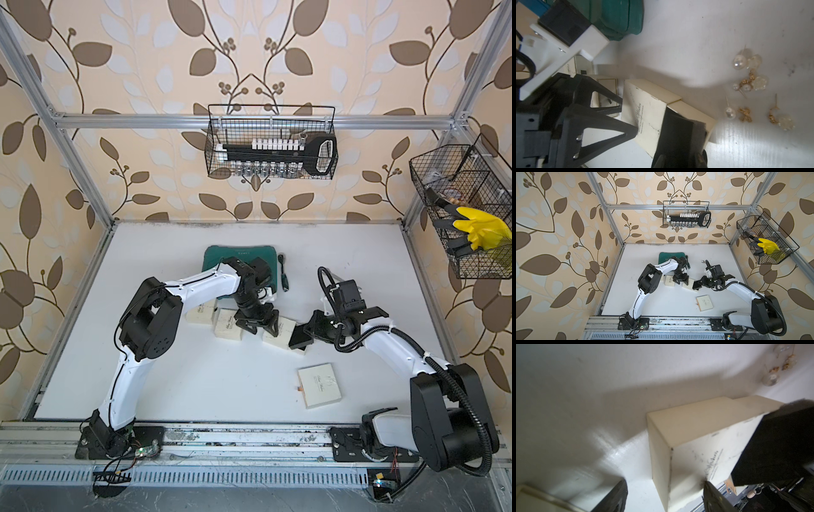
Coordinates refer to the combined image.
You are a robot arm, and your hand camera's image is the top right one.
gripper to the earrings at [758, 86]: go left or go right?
right
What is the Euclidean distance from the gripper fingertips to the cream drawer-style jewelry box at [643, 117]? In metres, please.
0.074
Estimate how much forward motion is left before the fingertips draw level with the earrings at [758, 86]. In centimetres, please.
3.5
